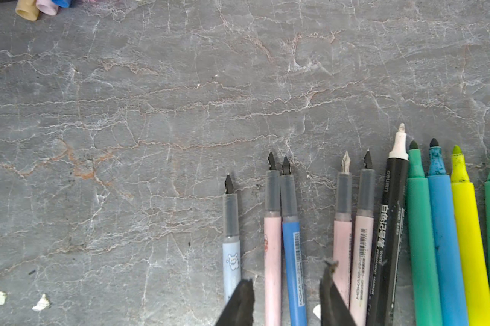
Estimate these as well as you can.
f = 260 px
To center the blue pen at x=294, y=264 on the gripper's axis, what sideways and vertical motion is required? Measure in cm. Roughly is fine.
Right: 1 cm and down: 5 cm.
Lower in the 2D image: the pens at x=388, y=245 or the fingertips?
The fingertips.
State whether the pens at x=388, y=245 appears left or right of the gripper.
Right.
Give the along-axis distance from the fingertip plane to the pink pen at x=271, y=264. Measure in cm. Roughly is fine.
Approximately 6 cm.
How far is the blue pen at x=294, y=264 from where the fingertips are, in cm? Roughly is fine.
Approximately 8 cm.
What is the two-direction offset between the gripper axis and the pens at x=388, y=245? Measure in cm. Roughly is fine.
Right: 7 cm and down: 4 cm.
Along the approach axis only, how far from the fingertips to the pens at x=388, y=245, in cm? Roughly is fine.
Approximately 6 cm.
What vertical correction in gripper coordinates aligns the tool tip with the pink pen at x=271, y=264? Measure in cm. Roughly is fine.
Down: 5 cm.
